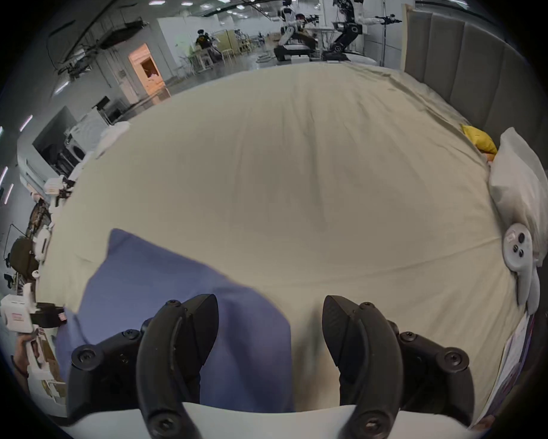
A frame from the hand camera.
Pixel (327, 225) has a depth from the camera of 4.5 inches.
From the viewpoint of this photo, pixel (136, 132) is 12.5 inches away.
Measured in 3D, the distance from pixel (336, 82) to pixel (390, 249) is 11.1 inches.
The picture puts pixel (340, 117) at a depth of 6.5 inches.
Pixel (233, 219) appears at a camera distance of 5.1 inches.
